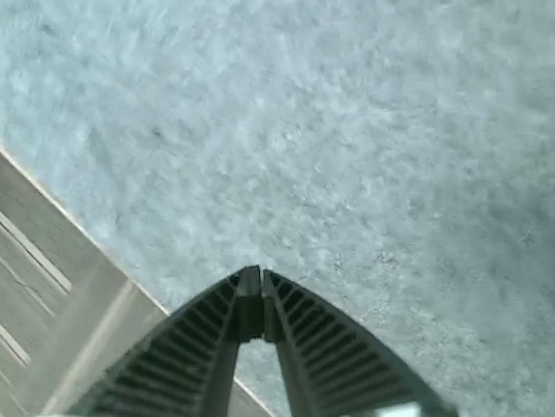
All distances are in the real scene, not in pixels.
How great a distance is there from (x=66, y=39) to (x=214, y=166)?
0.422 ft

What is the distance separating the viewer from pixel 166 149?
26.9 centimetres

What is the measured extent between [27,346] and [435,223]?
1.20 m

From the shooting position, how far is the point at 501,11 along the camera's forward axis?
206 mm

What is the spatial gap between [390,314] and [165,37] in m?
0.19

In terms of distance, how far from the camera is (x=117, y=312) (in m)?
1.07

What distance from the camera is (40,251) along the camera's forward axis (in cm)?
113.3

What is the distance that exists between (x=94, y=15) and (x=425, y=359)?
267 mm

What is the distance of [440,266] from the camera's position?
0.720ft

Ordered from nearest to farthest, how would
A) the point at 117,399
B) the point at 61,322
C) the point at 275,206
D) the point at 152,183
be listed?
the point at 117,399 → the point at 275,206 → the point at 152,183 → the point at 61,322

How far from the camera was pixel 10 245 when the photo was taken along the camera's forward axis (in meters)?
1.17

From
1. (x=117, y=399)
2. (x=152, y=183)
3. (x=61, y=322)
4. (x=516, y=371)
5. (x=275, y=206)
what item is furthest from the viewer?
(x=61, y=322)

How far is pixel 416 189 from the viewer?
222 millimetres

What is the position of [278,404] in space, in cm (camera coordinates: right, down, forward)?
(0.0, 10.3, 25.0)

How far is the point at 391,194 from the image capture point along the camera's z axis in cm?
22.6

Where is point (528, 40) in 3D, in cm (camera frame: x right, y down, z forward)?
(11.1, -7.4, 20.3)

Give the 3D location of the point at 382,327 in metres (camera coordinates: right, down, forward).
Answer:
(0.052, 0.058, 0.230)

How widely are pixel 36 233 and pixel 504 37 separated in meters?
1.16

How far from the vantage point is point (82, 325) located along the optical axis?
1.10m

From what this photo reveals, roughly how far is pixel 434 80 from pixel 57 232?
1076mm

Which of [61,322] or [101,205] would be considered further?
[61,322]

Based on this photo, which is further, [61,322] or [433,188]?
[61,322]

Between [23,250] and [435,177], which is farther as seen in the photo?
[23,250]
